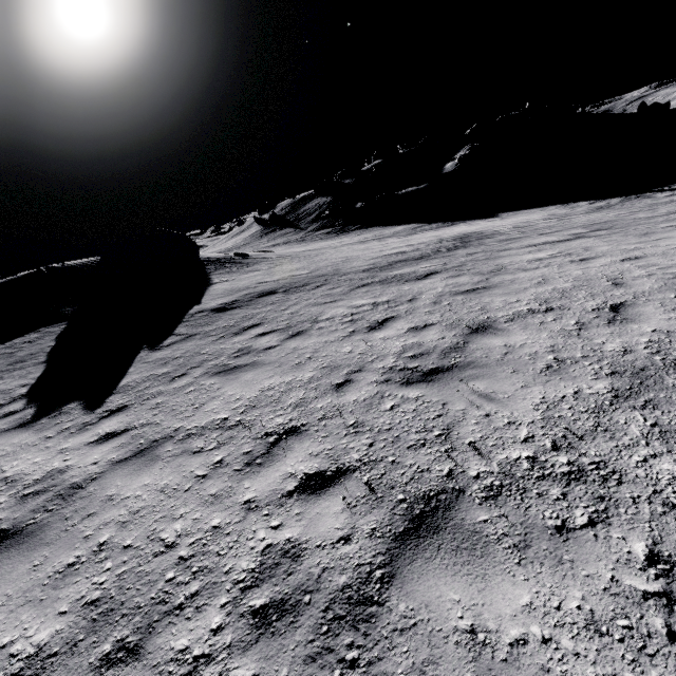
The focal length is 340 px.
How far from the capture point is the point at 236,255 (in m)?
29.0

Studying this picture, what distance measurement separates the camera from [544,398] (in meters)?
3.96

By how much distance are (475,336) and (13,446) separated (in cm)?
850

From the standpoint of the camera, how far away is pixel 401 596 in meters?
2.36

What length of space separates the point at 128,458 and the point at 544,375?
5.81m

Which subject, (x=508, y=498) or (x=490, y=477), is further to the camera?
(x=490, y=477)

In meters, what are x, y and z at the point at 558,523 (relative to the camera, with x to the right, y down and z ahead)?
(1.68, 1.41, 2.58)

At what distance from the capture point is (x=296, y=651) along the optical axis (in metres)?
2.20

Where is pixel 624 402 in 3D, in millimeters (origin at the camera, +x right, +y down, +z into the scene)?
(3054, 692, 3600)

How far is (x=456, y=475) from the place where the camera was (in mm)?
3213

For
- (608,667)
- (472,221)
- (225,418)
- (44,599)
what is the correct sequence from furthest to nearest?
(472,221)
(225,418)
(44,599)
(608,667)

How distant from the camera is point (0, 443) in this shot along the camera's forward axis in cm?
631

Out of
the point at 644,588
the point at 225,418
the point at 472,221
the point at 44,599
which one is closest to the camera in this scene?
the point at 644,588

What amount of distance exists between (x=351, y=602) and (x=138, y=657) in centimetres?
154

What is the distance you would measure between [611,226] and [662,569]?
15903 millimetres

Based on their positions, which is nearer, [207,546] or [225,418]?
[207,546]

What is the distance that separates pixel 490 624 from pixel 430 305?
21.2 feet

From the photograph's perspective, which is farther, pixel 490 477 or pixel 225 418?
pixel 225 418

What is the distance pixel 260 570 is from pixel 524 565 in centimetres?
201

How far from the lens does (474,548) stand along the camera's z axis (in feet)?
8.35

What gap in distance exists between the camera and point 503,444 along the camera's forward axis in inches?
136

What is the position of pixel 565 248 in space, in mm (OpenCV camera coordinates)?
(7276, -2853, 10805)

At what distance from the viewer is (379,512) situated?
3.03 meters
